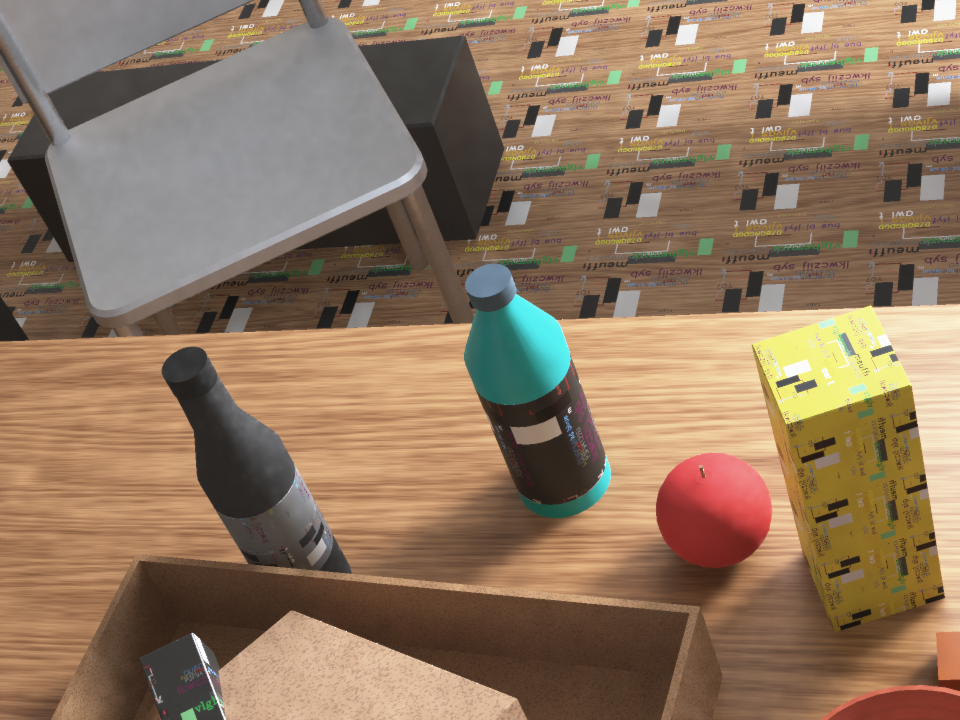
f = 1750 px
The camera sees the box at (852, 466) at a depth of 984 mm.
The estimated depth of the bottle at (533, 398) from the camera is 1129 mm.
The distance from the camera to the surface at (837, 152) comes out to 2589 mm.
